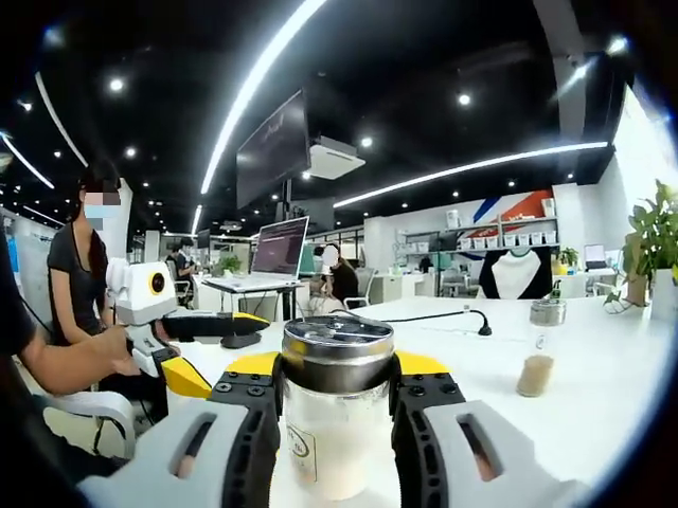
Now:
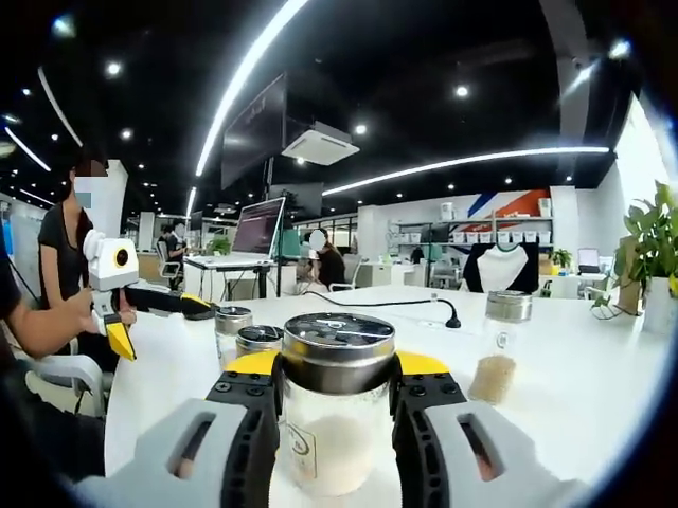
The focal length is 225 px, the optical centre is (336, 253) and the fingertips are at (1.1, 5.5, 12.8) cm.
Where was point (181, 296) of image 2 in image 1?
[233, 317]
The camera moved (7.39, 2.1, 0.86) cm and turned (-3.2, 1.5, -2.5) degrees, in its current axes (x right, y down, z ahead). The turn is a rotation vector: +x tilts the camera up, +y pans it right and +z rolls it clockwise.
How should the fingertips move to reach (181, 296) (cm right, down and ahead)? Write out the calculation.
In image 1: (233, 317)
Lens distortion: too large to triangulate
Depth ≈ 25.1 cm
Right of the camera ≈ -21.2 cm
Down from the camera ≈ 5.9 cm
From the fingertips = (right, down, depth) - fingertips = (-21.2, 5.9, 25.1) - (1.1, 5.5, 12.8) = (-22.3, 0.4, 12.3) cm
Would closing now pinch that exact spot? no
